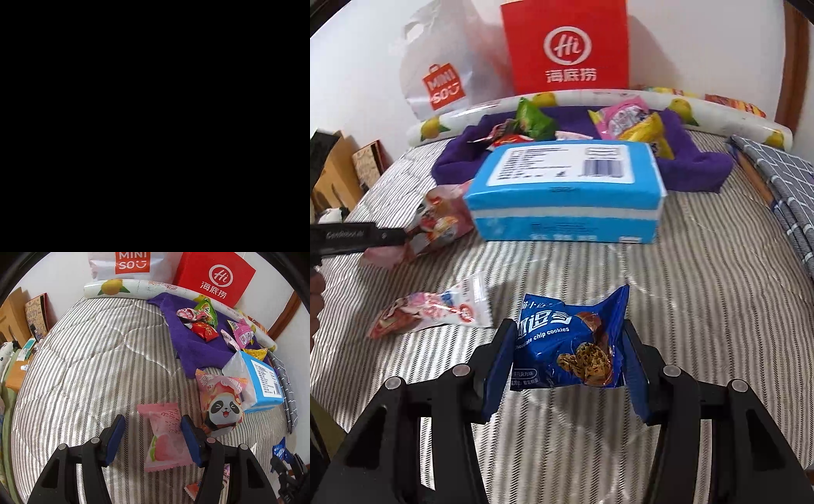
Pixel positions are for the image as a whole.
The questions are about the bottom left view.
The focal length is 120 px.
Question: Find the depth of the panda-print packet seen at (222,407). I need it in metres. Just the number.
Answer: 0.105

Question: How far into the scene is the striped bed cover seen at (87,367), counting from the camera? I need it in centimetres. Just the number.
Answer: 14.2

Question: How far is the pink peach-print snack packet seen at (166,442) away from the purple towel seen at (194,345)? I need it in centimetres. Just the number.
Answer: 12.3

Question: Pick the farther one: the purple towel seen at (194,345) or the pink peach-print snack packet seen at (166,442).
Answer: purple towel

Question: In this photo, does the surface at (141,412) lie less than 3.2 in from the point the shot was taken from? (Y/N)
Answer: N

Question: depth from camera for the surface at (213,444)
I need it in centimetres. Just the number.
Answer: 7.0

